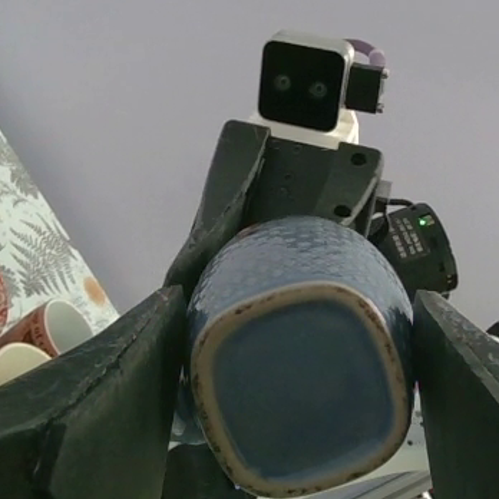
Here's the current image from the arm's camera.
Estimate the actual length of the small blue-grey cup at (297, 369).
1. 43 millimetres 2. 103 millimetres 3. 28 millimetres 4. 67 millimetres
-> 4
